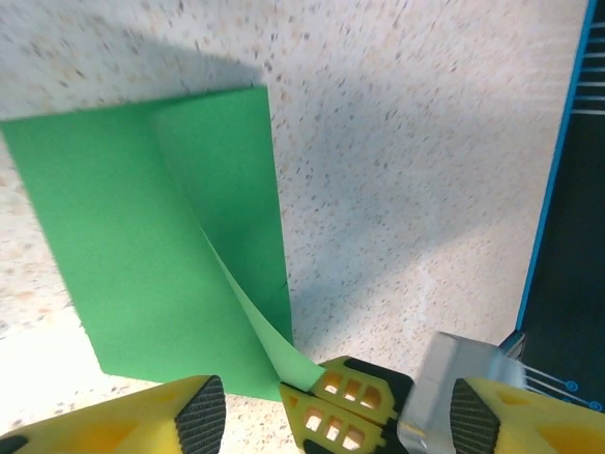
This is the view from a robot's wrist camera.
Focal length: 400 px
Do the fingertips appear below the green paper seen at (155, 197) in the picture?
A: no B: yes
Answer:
B: yes
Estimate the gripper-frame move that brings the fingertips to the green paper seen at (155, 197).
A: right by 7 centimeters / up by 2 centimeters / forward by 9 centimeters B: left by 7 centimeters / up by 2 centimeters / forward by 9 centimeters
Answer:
B: left by 7 centimeters / up by 2 centimeters / forward by 9 centimeters
